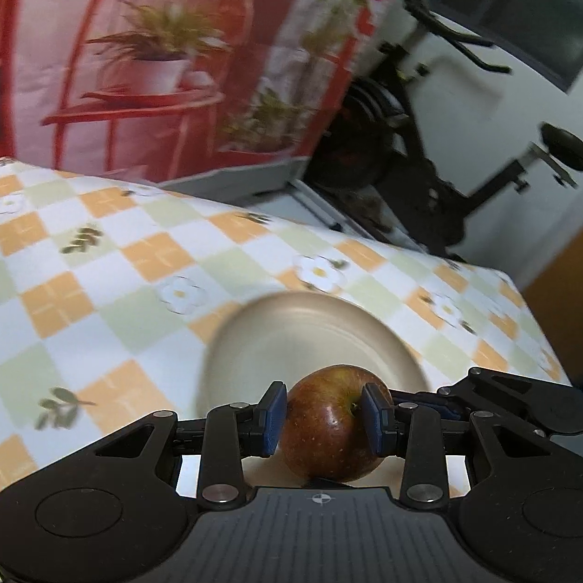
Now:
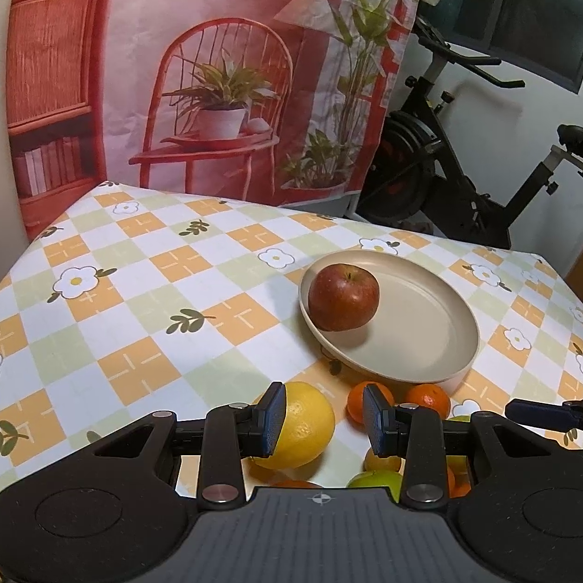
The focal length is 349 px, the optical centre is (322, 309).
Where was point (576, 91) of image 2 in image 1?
[565, 90]
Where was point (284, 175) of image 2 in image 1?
[223, 136]
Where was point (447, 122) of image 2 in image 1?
[417, 97]
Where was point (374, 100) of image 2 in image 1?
[340, 62]
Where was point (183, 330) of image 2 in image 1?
[56, 424]
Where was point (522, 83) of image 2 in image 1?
[508, 70]
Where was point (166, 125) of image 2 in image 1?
[89, 77]
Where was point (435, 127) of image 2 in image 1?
[403, 100]
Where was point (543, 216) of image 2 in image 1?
[504, 210]
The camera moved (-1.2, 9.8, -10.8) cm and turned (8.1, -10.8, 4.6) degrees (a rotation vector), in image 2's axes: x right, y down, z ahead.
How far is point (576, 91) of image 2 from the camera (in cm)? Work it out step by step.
Same point in image 1: (565, 90)
Lens distortion: too large to triangulate
Depth by eye ≈ 90.9 cm
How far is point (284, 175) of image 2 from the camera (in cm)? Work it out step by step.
Same point in image 1: (223, 136)
Lens distortion: too large to triangulate
Depth by eye ≈ 105.5 cm
